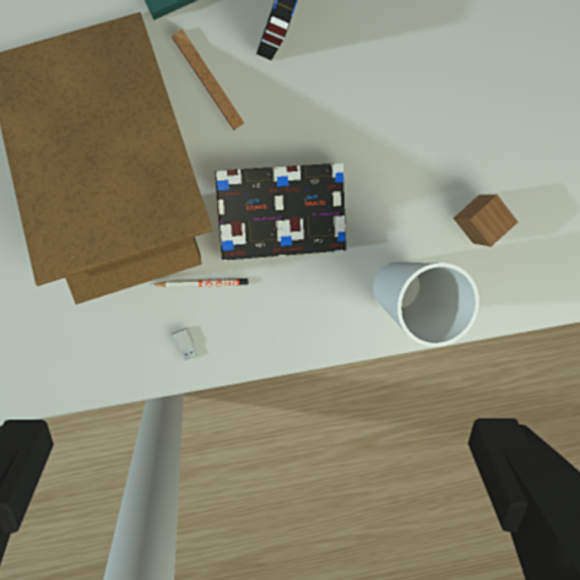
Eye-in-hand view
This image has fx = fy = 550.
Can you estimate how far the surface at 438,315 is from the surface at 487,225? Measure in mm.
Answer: 100 millimetres.
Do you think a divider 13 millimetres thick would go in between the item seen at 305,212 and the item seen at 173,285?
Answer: Yes.
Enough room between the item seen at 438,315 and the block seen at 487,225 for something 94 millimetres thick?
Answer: No.
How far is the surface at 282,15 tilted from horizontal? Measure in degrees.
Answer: 0 deg.
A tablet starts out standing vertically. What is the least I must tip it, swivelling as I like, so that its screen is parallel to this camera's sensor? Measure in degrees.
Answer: 76 deg.
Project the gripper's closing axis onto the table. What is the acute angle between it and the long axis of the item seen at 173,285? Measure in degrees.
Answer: 1 deg.
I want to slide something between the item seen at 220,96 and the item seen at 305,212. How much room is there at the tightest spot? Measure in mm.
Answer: 36 millimetres.
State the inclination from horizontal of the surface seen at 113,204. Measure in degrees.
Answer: 28 deg.
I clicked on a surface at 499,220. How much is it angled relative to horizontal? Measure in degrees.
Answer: 0 deg.
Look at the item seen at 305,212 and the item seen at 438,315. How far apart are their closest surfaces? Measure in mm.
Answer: 44 millimetres.
